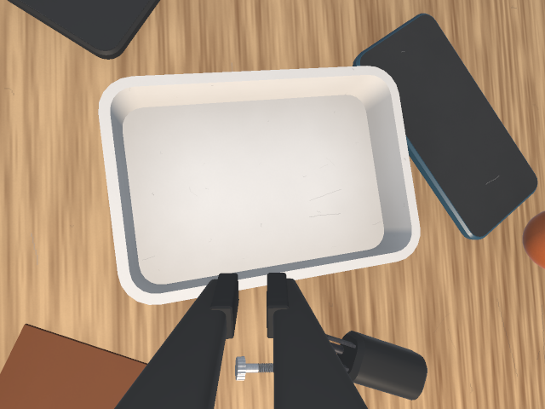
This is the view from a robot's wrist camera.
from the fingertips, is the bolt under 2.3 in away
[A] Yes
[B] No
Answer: B
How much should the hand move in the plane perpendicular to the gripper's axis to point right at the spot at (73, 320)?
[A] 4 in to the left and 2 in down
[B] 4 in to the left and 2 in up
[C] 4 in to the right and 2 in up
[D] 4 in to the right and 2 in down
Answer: A
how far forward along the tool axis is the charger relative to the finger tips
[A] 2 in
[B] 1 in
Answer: A
